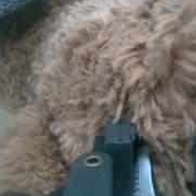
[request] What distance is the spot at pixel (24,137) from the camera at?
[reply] Somewhere near 12.3cm.
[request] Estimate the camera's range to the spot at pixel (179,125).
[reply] Estimated at 7.8cm.
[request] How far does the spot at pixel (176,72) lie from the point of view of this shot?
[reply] Estimated at 8.0cm.
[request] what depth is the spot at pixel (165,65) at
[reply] 8.1cm or so.
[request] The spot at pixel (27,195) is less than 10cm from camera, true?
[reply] yes
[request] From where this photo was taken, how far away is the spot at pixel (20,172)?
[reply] 10.5cm or so.
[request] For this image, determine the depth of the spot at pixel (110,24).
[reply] Approximately 10.8cm.
